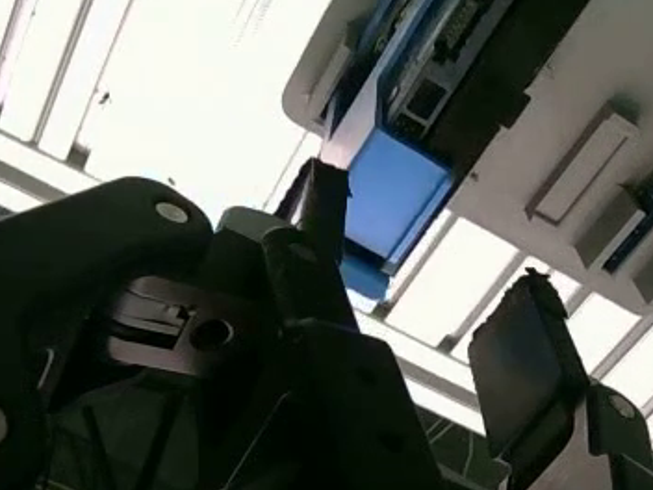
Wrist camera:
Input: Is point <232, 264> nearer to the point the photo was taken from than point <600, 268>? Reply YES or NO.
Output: YES
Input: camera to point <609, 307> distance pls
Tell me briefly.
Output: 36.0 cm or so.
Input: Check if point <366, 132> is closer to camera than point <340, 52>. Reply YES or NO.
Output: YES
